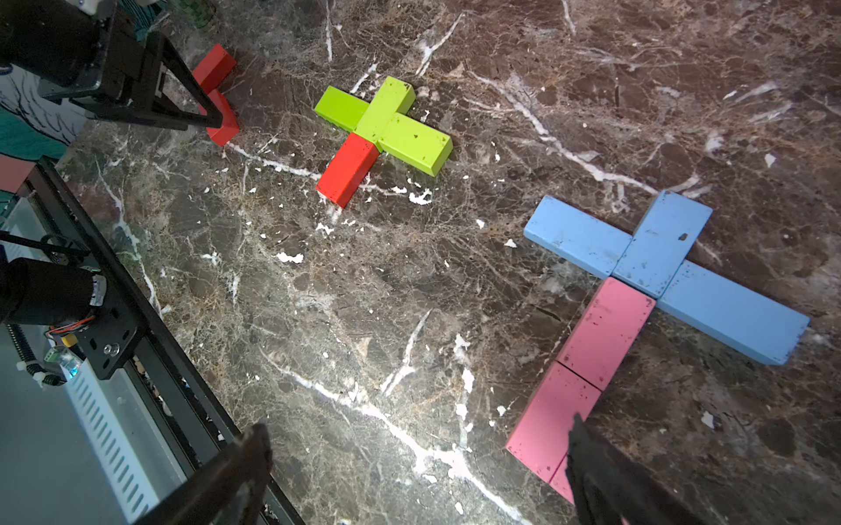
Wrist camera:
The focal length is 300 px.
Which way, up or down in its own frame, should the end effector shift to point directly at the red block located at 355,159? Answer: In the gripper's own frame, the vertical direction toward the red block located at 355,159 is up.
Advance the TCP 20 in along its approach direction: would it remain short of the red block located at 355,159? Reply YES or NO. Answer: NO
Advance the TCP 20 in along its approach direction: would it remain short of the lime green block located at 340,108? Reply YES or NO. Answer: NO
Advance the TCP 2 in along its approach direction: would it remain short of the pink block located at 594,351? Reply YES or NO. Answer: YES
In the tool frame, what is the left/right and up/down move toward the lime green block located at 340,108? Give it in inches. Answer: It's 3.0 in left and 3.6 in up.
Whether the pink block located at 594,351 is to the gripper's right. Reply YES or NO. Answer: YES
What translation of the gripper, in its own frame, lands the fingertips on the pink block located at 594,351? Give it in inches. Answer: Go 4.3 in right, 1.4 in down and 3.1 in forward.
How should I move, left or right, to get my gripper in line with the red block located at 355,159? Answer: That's left.
